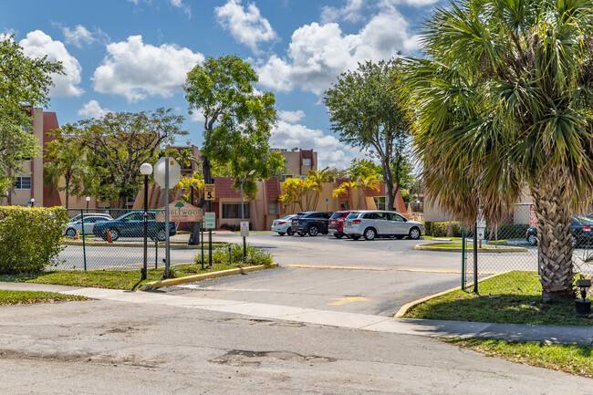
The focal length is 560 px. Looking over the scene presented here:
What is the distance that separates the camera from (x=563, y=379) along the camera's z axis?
6.20 meters

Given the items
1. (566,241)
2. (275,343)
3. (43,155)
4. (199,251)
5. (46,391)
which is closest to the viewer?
(46,391)

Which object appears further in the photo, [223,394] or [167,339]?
[167,339]

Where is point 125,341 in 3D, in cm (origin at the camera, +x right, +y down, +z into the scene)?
(-242, 204, 798)

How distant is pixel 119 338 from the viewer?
816 cm

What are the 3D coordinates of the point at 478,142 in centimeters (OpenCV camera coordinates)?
(313, -94, 972)

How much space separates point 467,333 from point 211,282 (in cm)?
801

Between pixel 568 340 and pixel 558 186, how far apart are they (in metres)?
2.91

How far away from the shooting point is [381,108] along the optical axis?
42.7 m

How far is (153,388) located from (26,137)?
4025cm

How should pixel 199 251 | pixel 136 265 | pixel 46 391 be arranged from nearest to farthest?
1. pixel 46 391
2. pixel 136 265
3. pixel 199 251

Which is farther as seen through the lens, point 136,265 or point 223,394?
point 136,265

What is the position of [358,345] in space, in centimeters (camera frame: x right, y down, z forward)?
(87, 209, 797)

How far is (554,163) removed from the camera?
362 inches

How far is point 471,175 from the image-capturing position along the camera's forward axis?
10109mm

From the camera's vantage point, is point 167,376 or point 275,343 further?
point 275,343

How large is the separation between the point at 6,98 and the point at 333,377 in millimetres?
16879

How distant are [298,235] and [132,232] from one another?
786 inches

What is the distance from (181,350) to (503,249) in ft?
58.5

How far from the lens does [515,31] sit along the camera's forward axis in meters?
10.4

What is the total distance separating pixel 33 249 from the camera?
1523 centimetres

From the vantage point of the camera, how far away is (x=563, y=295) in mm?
10258

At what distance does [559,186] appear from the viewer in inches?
375
